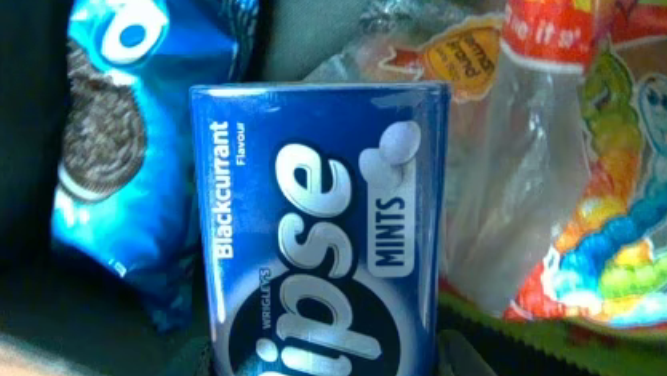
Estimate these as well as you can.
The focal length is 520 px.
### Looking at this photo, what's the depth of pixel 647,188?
4 inches

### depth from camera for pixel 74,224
5 inches

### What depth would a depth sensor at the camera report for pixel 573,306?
5 inches

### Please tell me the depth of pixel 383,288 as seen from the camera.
3 inches

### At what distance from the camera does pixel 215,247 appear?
3 inches

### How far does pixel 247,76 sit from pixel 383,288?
4 inches

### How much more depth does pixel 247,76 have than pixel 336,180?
4 inches

